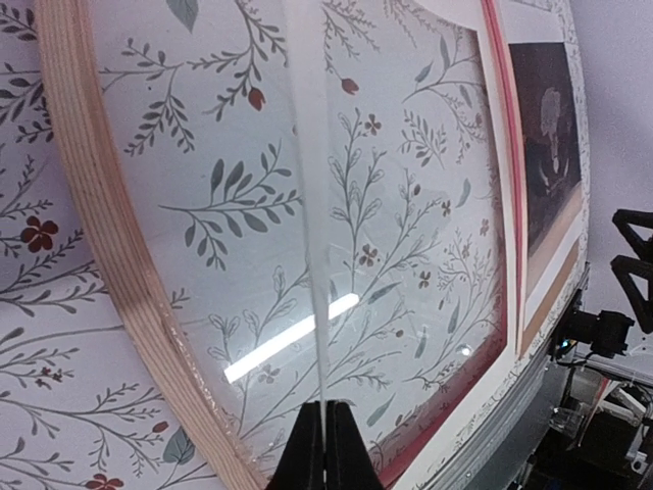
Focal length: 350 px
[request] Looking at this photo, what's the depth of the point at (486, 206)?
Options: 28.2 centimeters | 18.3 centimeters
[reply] 28.2 centimeters
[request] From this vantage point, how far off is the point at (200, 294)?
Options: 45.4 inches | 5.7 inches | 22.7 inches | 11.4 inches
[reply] 5.7 inches
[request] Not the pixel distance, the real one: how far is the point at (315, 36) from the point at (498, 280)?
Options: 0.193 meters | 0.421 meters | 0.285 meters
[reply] 0.285 meters
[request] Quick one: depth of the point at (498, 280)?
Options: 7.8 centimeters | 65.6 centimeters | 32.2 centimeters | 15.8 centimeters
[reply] 32.2 centimeters
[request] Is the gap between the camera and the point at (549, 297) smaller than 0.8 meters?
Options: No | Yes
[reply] Yes
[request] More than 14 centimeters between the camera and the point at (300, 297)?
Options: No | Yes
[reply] Yes
